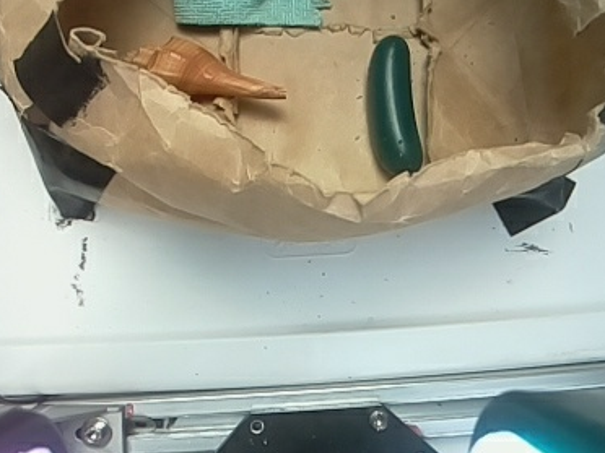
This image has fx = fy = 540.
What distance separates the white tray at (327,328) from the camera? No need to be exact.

About 28 cm.

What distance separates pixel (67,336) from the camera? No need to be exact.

About 27 cm.

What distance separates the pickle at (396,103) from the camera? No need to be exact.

About 28 cm.

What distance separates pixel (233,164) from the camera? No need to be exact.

About 16 cm.

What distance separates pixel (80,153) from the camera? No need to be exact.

About 18 cm.

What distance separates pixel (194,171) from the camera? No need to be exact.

About 16 cm.

